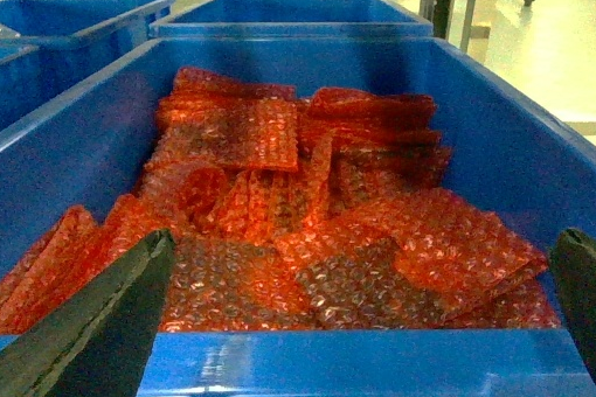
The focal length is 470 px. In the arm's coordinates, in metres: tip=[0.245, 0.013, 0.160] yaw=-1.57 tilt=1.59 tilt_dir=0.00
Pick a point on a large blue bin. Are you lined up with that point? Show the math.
Large blue bin: pixel (462, 363)
Where the gripper would land if lowered vertically: (349, 377)
Gap right in the picture ≈ 0.031 m
Gap up in the picture ≈ 0.004 m
Picture right, in the arm's axes = (cos(yaw), sin(yaw)) = (cos(-1.57), sin(-1.57)) = (0.001, -1.000)
Picture up, in the arm's axes = (-sin(yaw), cos(yaw)) = (1.000, 0.001)
Move = gap right × picture right + gap up × picture up = 0.031 × (0.001, -1.000) + 0.004 × (1.000, 0.001) = (0.004, -0.031) m
New position = tip + move = (0.245, 0.013) + (0.004, -0.031) = (0.249, -0.018) m
Distance to move = √(0.004² + (-0.031)²) = 0.031 m
Lined up (within 0.02 m)? 0.031 ≥ 0.02, so no
